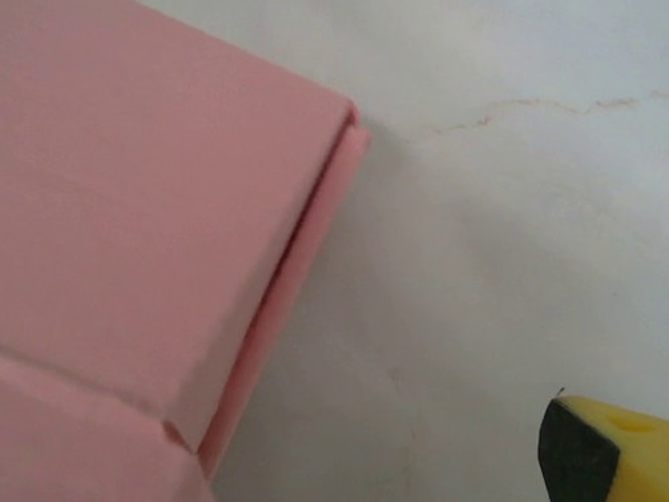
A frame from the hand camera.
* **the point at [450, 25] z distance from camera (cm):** 20.0
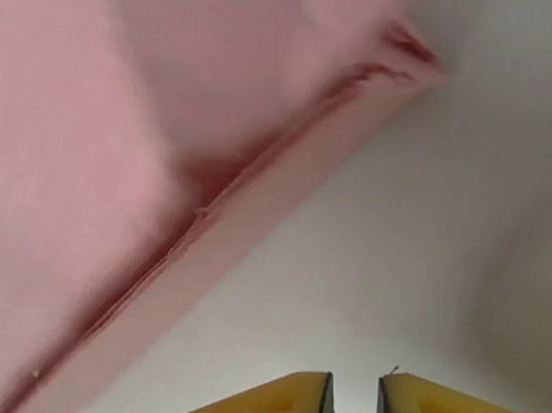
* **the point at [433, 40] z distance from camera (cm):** 11.0
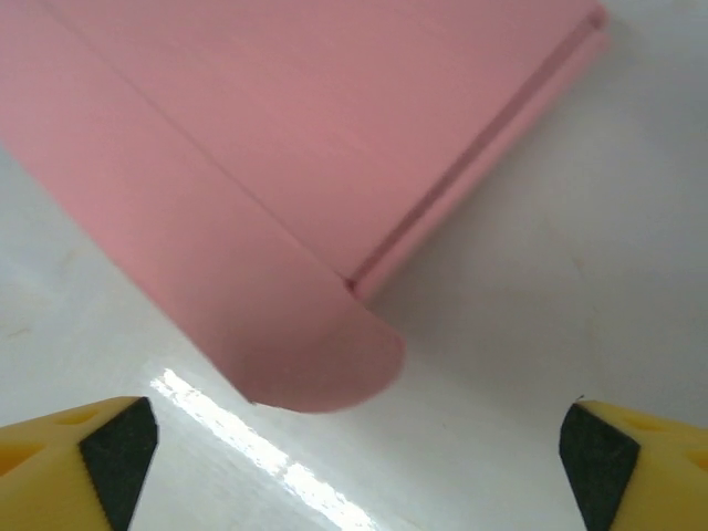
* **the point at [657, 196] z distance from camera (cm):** 14.7
